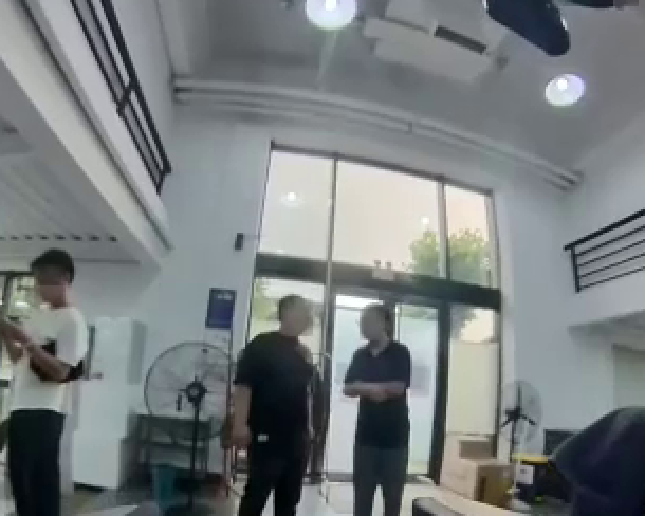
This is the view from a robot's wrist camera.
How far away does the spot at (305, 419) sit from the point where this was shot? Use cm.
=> about 166 centimetres
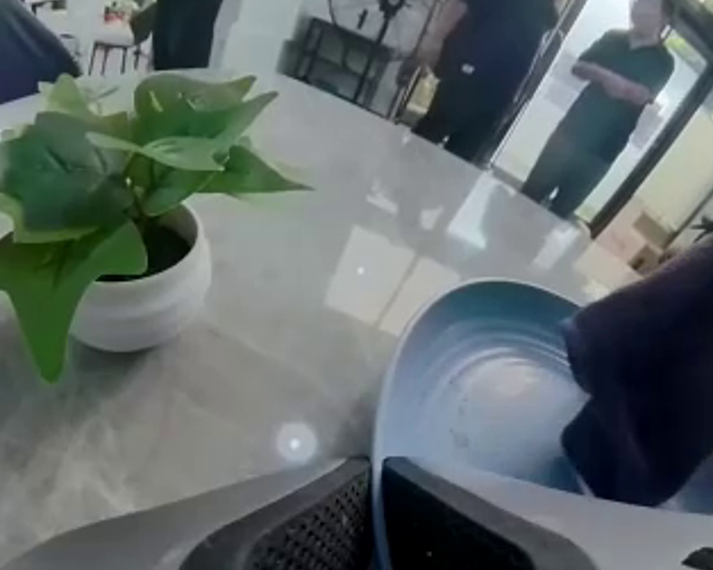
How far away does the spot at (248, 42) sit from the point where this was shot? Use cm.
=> about 235 centimetres
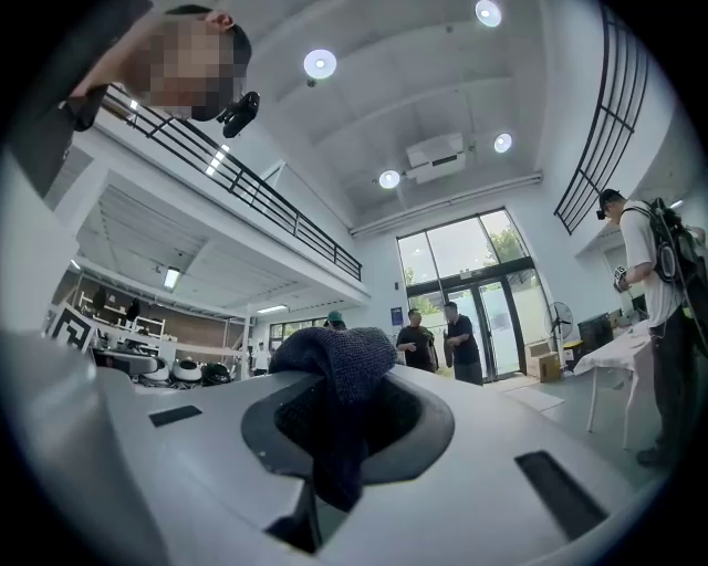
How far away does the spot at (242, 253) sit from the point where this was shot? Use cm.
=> about 188 centimetres
